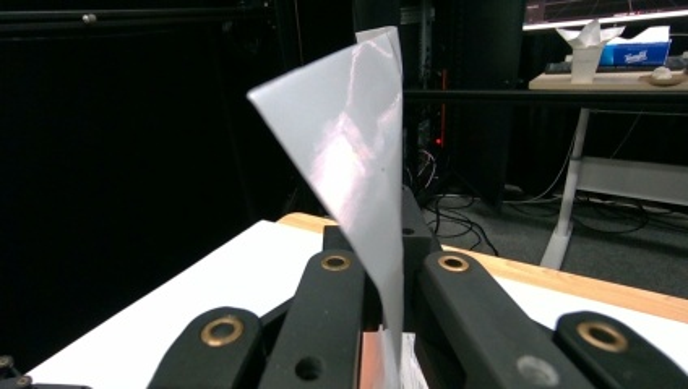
Input: Depth to the tissue box at x=636, y=52, please. Roughly is fine.
Output: Depth: 41 inches.
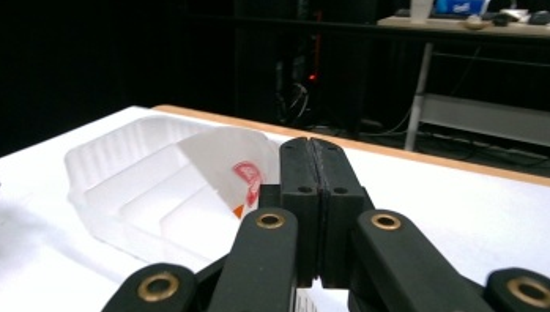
Input: Depth to the tissue box at x=462, y=2, please. Roughly is fine.
Output: Depth: 49 inches.
